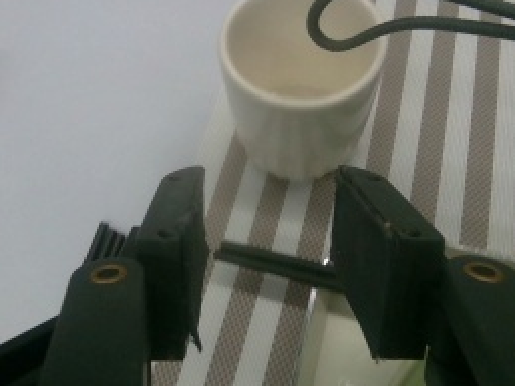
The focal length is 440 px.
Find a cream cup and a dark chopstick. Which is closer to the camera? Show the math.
Cream cup: at (302, 75), depth ≈ 21.5 cm
Dark chopstick: at (278, 266), depth ≈ 17.1 cm
Compare the depths: 17.1 < 21.5
Answer: dark chopstick
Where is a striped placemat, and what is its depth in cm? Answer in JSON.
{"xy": [499, 149], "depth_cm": 20.6}
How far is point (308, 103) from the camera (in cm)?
15.0
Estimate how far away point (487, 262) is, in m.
0.071
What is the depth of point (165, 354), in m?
0.078
